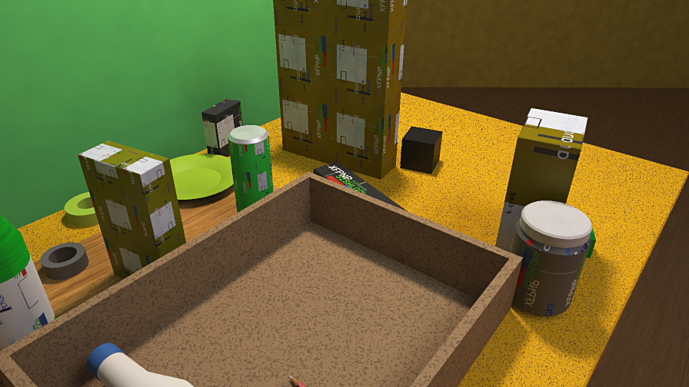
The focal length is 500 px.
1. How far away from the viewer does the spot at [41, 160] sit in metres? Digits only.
0.852
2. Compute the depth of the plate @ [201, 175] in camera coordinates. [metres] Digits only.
0.819
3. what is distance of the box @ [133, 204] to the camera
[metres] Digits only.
0.524
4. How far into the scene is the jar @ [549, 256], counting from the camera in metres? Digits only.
0.515
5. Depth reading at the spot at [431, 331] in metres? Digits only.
0.539
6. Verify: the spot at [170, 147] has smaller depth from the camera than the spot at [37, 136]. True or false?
False.
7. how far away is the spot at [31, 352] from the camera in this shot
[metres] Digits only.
0.435
